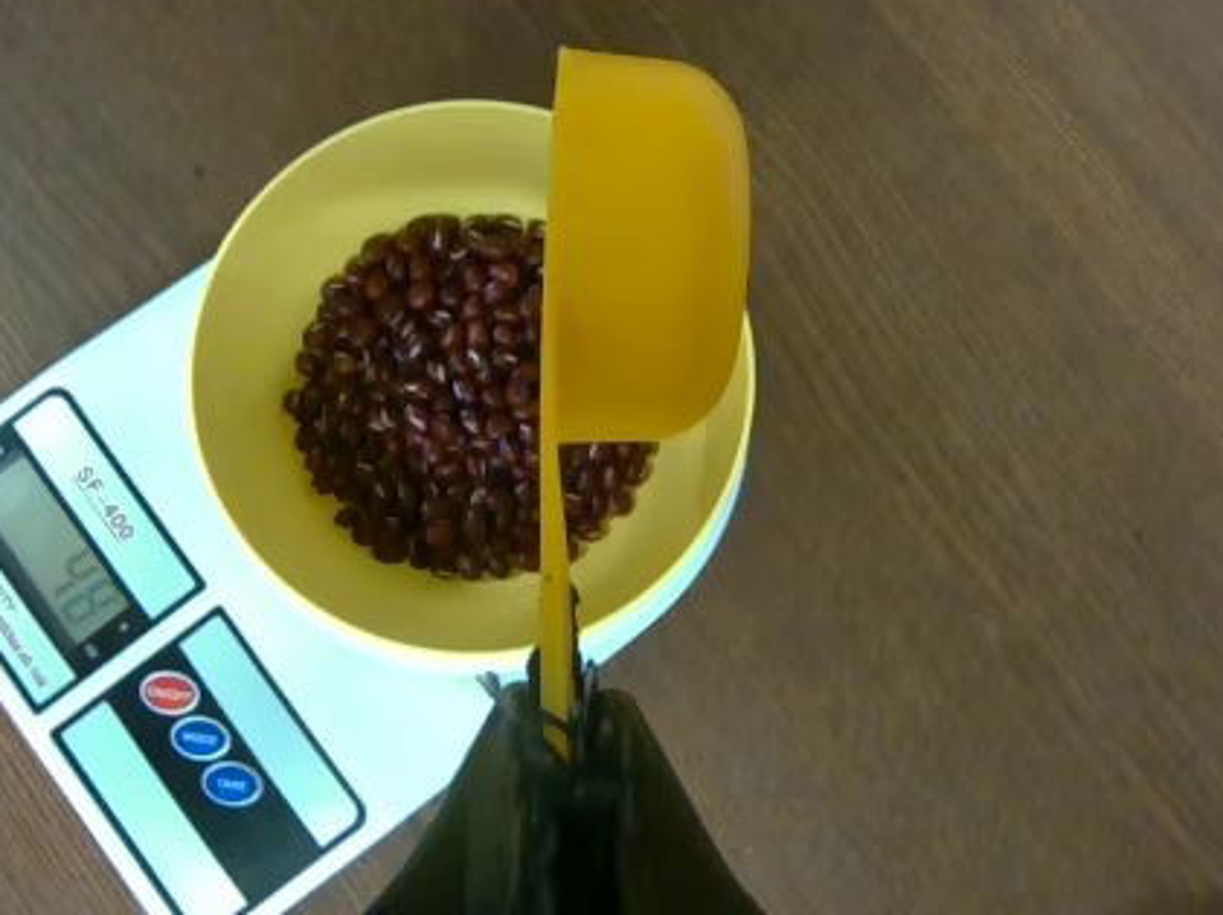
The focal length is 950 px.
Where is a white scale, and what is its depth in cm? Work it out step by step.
Position in the image: (245, 745)
Edges: (32, 381), (349, 861)
Span in the image = sqrt((349 - 32)^2 + (861 - 381)^2) = 575 px
Real span: about 15.3 cm
Depth = focal length * real span / span in the image = 950 * 15.3 / 575 = 25.3 cm
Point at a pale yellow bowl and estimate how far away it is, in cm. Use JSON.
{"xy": [451, 158], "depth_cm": 22.2}
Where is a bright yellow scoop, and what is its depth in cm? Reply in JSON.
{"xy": [652, 169], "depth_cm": 10.9}
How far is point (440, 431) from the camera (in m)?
0.231
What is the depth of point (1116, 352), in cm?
30.6
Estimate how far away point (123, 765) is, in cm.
24.4
